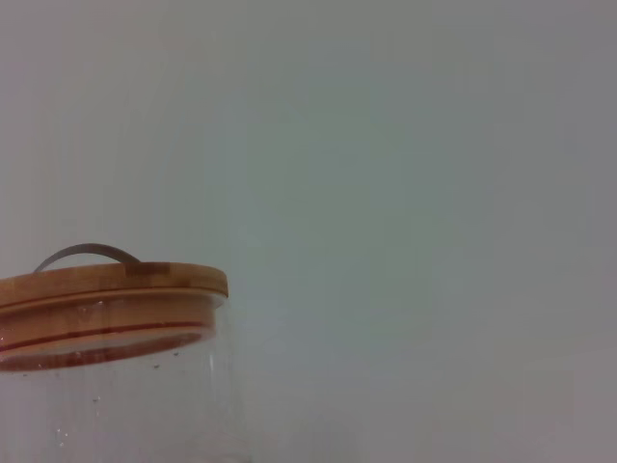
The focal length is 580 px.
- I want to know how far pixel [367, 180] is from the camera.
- 413 mm.
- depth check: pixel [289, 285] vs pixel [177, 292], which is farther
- Pixel [289, 285].
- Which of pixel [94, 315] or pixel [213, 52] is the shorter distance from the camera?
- Pixel [94, 315].
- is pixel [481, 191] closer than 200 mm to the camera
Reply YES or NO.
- NO.
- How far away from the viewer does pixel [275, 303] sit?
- 403 mm.
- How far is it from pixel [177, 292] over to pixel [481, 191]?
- 221 mm.
